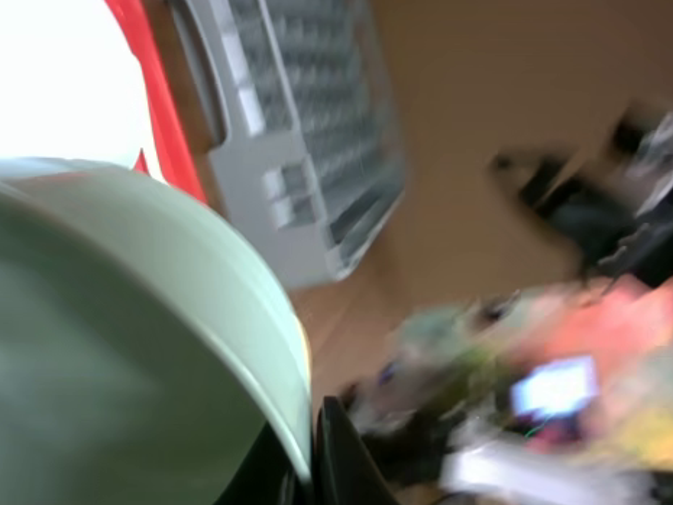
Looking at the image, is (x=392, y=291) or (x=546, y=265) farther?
(x=392, y=291)

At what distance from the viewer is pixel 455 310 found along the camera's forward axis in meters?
1.052

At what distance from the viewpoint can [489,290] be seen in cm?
101.1

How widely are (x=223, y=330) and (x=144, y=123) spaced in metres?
0.353

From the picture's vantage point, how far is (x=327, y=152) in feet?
2.162

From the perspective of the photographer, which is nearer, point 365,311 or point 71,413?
point 71,413

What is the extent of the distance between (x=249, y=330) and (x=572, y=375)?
259.3cm

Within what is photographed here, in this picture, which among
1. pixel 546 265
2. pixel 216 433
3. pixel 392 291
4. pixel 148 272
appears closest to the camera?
pixel 148 272

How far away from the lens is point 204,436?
0.127 metres

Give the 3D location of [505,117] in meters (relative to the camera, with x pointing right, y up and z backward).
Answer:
(0.309, 0.246, -0.873)

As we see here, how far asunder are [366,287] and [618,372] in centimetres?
197.8

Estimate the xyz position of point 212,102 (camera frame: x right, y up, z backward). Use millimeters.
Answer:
(-126, 152, -468)

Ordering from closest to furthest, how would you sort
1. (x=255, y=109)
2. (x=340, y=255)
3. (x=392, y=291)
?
(x=255, y=109), (x=340, y=255), (x=392, y=291)

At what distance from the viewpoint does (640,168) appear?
399 mm

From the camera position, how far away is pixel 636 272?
387 mm

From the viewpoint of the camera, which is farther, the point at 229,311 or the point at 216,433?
the point at 216,433

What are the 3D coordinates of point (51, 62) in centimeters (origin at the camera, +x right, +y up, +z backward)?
(-19.2, 12.8, -30.5)

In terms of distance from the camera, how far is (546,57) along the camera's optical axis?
2.716 feet

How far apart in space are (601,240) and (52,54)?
0.427 m

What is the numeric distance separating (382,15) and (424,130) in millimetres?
225

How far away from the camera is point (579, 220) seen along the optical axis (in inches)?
15.28

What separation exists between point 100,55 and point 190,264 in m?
0.340

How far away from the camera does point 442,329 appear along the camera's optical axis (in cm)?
249.2
